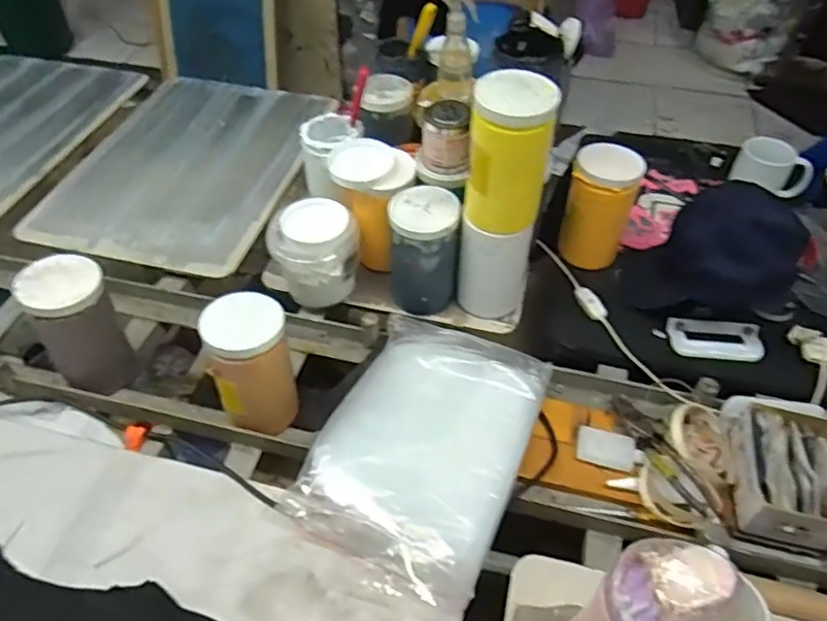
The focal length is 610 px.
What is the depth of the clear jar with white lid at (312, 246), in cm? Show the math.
Endpoints: (312, 197), (313, 309)
Actual size ≈ 16.4 cm
Size in the image = √((313 - 312)² + (309 - 197)²) = 112 px
Depth = focal length · actual size / size in the image = 610 · 16.4 / 112 = 89.3 cm
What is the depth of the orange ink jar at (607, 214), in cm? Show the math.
Endpoints: (616, 143), (573, 266)
Actual size ≈ 19.7 cm
Size in the image = √((616 - 573)² + (266 - 143)²) = 130 px
Depth = focal length · actual size / size in the image = 610 · 19.7 / 130 = 92.4 cm
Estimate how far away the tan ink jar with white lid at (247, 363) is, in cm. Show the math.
Endpoints: (240, 291), (262, 433)
Actual size ≈ 17.9 cm
Size in the image = √((262 - 240)² + (433 - 291)²) = 144 px
Depth = focal length · actual size / size in the image = 610 · 17.9 / 144 = 75.8 cm
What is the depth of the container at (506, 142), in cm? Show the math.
Endpoints: (523, 69), (489, 234)
Actual size ≈ 20.3 cm
Size in the image = √((523 - 489)² + (234 - 69)²) = 168 px
Depth = focal length · actual size / size in the image = 610 · 20.3 / 168 = 73.7 cm
